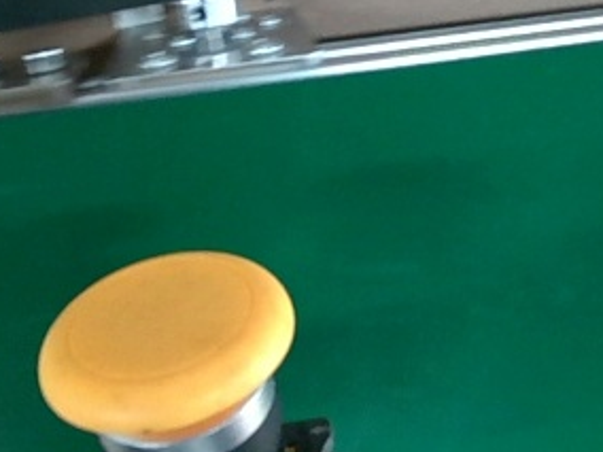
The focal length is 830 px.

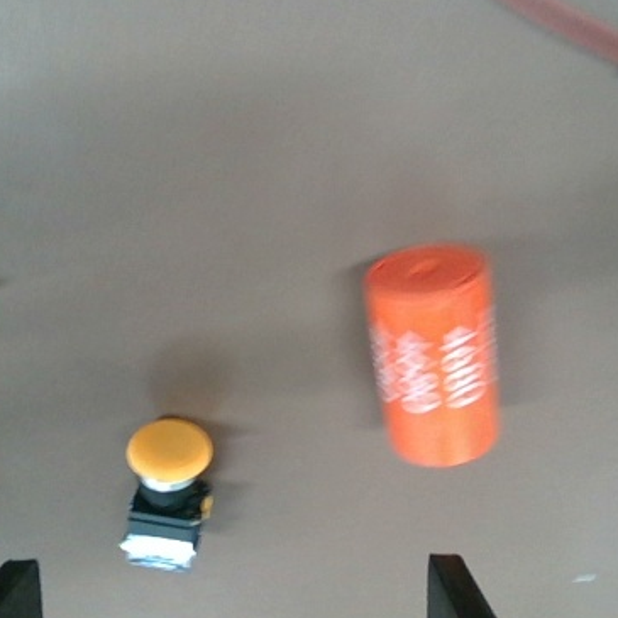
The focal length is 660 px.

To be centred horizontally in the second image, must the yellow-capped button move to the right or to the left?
right

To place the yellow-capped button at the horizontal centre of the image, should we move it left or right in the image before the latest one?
right

